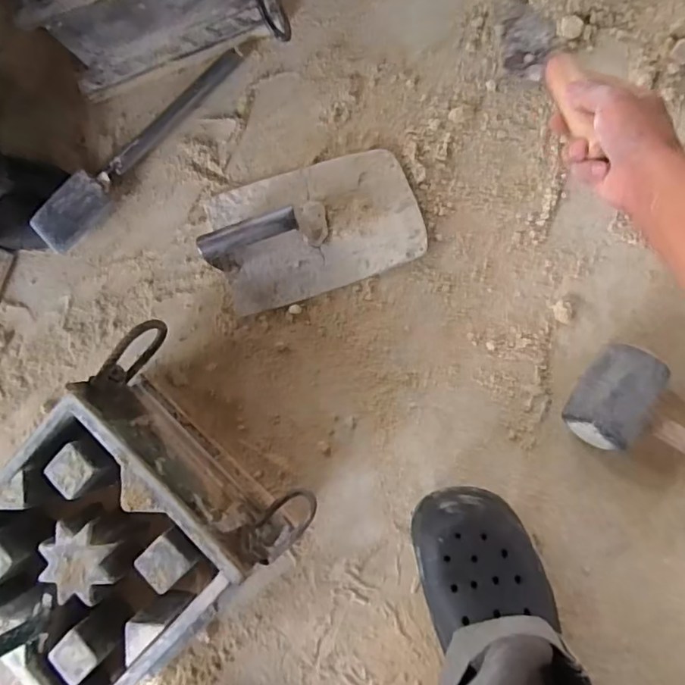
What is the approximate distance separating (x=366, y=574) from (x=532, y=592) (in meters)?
0.169

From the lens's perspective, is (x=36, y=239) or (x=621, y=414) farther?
(x=36, y=239)

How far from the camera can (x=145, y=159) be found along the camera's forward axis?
598 mm

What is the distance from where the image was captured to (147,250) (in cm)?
59.6

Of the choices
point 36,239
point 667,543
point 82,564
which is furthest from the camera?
point 36,239

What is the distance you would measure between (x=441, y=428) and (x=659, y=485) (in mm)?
233

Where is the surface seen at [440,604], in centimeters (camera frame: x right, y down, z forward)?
(9.2, 24.6, 47.3)

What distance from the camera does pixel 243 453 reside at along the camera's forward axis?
1.880ft

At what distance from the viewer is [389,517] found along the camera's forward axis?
54.7 centimetres

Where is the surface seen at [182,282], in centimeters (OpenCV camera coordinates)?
(-18.8, -7.0, 59.0)

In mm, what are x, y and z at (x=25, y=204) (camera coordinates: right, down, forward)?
(-368, -160, 584)

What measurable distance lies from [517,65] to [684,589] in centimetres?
56.6

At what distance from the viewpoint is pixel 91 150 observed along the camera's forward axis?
0.617 metres

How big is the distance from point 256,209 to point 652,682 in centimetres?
64.1

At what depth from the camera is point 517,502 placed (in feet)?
1.760

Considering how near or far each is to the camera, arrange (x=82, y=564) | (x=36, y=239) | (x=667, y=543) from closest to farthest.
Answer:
(x=82, y=564), (x=667, y=543), (x=36, y=239)

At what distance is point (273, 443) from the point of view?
0.569 m

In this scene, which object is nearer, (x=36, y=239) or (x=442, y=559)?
(x=442, y=559)

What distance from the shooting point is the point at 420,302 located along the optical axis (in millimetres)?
554

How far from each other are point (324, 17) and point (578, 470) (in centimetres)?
57.8

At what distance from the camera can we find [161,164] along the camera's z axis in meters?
0.596

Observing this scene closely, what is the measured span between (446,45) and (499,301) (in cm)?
28.8

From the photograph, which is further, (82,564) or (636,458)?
(636,458)
